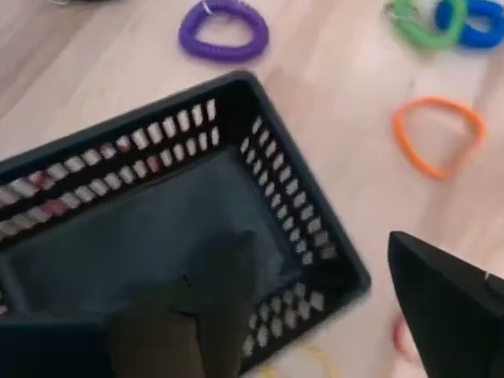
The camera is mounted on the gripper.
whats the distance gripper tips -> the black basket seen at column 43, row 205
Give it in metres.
From the fingertips, the distance to the black basket comes to 0.146 metres.
